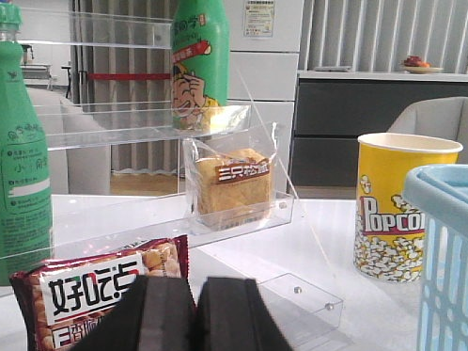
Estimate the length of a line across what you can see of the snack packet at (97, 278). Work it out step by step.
Real size: about 12.6 cm
Edges: (24, 322), (167, 238)
Apparent size = sqrt((167 - 24)^2 + (322 - 238)^2) = 166 px
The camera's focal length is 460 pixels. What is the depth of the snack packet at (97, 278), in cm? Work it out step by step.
Depth = focal length * real size / apparent size = 460 * 12.6 / 166 = 34.9 cm
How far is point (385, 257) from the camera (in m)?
0.595
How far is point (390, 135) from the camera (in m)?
0.634
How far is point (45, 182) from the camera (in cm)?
35.9
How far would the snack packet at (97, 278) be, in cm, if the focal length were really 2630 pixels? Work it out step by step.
Depth = focal length * real size / apparent size = 2630 * 12.6 / 166 = 199.6 cm
